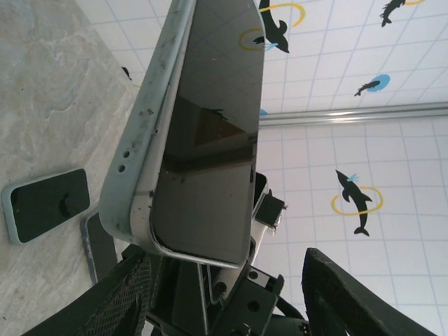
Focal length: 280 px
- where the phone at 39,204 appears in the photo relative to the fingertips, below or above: above
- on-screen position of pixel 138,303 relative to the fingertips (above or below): below
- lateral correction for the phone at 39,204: left
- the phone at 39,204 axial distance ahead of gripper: 223 millimetres
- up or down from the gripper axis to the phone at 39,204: down
